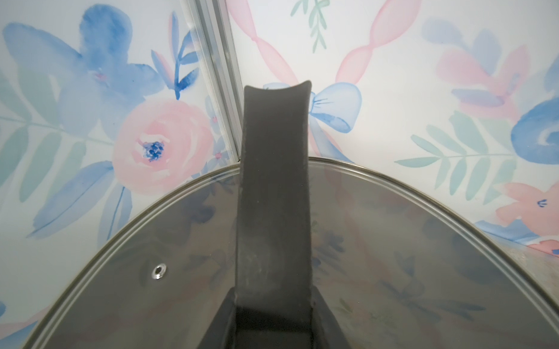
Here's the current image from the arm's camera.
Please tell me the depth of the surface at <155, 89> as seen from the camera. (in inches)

9.6 inches

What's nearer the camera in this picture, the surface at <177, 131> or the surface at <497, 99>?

the surface at <497, 99>

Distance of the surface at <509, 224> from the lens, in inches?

9.5 inches

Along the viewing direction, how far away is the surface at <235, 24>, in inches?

10.6 inches

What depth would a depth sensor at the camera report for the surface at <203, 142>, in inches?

13.0 inches

